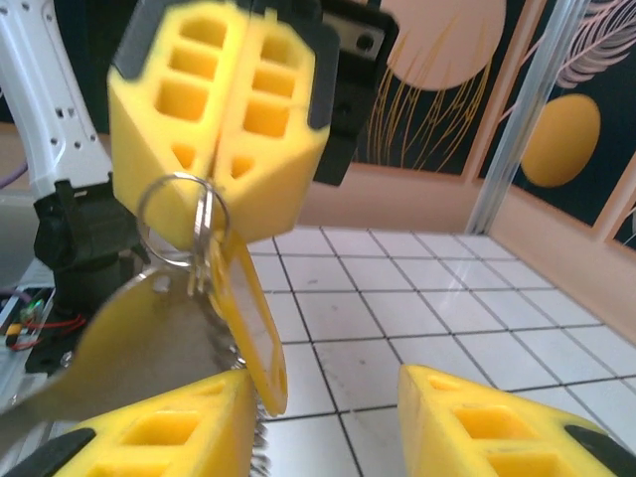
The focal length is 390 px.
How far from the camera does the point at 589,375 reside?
1.661ft

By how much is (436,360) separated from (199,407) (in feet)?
1.485

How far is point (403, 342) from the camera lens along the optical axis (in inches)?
19.50

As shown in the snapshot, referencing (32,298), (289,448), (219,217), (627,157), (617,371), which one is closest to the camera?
(219,217)

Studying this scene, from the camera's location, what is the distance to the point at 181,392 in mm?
78

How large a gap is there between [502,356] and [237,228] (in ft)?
1.690

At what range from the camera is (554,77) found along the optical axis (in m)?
0.779

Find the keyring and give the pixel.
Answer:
[179, 219]

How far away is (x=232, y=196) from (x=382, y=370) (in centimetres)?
40.4

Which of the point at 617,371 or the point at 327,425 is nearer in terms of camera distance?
the point at 327,425

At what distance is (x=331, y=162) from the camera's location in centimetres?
16.1

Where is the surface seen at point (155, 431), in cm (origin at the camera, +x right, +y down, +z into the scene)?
(-3.0, 3.5, 7.2)

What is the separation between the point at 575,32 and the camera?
0.741m

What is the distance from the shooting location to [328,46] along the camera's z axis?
0.350 feet

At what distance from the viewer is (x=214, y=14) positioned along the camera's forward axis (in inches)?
3.90

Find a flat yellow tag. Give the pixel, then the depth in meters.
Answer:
(250, 324), 0.084 meters

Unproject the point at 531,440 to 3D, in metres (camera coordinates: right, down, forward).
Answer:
(0.033, 0.030, 0.060)

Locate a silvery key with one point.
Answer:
(129, 343)

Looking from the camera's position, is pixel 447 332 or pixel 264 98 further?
pixel 447 332

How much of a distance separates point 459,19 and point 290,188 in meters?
0.778
